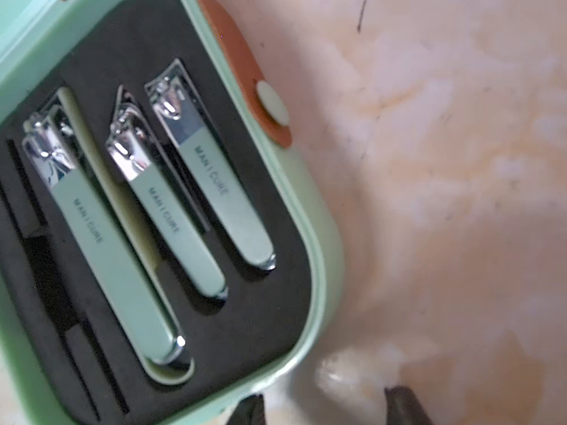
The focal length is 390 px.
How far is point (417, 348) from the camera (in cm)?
9.8
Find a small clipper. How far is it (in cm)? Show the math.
Location: (171, 92)
Endpoints: (161, 74), (258, 267)
Span in the image = sqrt((258 - 161)**2 + (267 - 74)**2) = 216 px
Actual span ~ 5.5 cm
Distance = focal length * actual span / span in the image = 390 * 5.5 / 216 = 9.9 cm
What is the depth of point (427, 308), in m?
0.10
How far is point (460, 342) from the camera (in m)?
0.10
